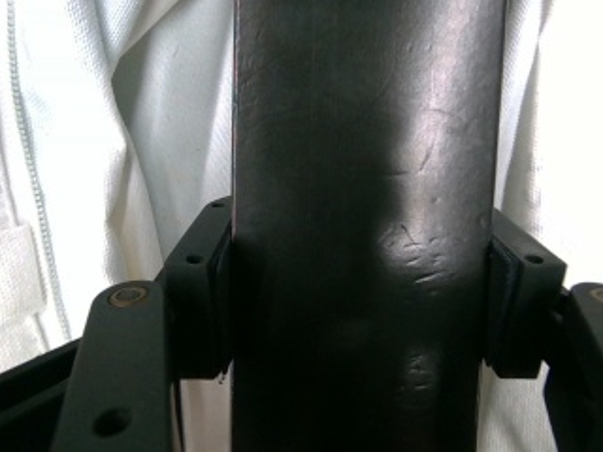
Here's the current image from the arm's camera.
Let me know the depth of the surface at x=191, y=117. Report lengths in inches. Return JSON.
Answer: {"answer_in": 6.1}
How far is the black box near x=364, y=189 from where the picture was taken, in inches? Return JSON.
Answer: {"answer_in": 3.0}
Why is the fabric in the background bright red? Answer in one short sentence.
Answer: The fabric in the background is white or off-white, not bright red.
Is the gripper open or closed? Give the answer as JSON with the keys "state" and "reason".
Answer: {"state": "open", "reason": "the jaws are spread wide apart, with an object between them"}
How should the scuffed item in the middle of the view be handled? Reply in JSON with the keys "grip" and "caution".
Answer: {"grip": "hold it evenly by its two long sides", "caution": "avoid scraping the front face, which already has dents and scratches"}
